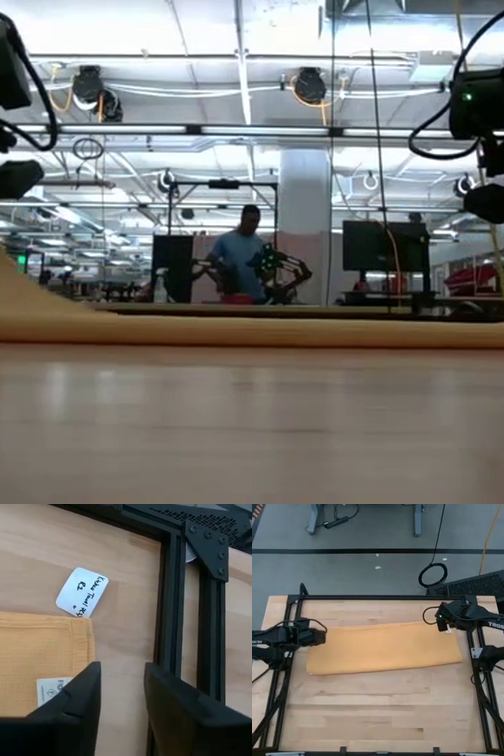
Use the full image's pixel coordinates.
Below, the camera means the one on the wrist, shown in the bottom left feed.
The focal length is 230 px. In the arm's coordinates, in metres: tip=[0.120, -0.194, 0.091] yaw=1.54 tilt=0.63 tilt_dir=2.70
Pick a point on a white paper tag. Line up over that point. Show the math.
White paper tag: at (83, 593)
Going straight down, the gripper lands at: (84, 674)
Error right in the picture ≈ -0.003 m
Error up in the picture ≈ 0.077 m
Picture right, in the arm's axes = (cos(yaw), sin(yaw)) = (cos(1.54), sin(1.54)) = (0.031, 1.000)
Picture up, in the arm's axes = (-sin(yaw), cos(yaw)) = (-1.000, 0.031)
Move = error right × picture right + error up × picture up = -0.003 × (0.031, 1.000) + 0.077 × (-1.000, 0.031) = (-0.077, -0.001) m
New position = tip + move = (0.120, -0.194) + (-0.077, -0.001) = (0.043, -0.195) m
Distance to move = √((-0.077)² + (-0.001)²) = 0.077 m
Lined up before the move (within 0.02 m)? 0.077 ≥ 0.02, so no
